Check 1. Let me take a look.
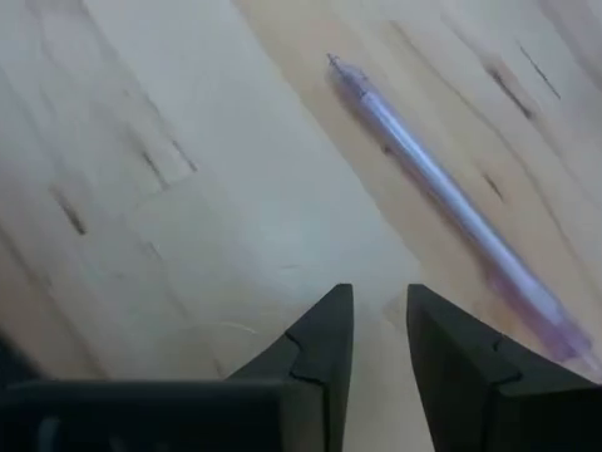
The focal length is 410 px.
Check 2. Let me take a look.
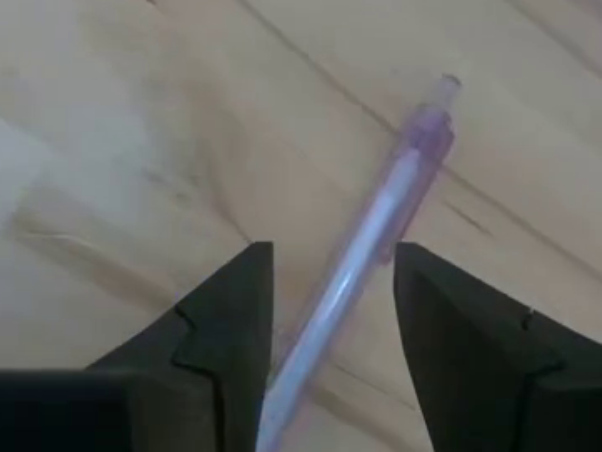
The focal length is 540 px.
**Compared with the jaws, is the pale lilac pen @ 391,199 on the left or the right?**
Right

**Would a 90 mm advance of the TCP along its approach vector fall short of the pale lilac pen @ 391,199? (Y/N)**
N

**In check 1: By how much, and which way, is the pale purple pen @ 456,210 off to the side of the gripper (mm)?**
30 mm right

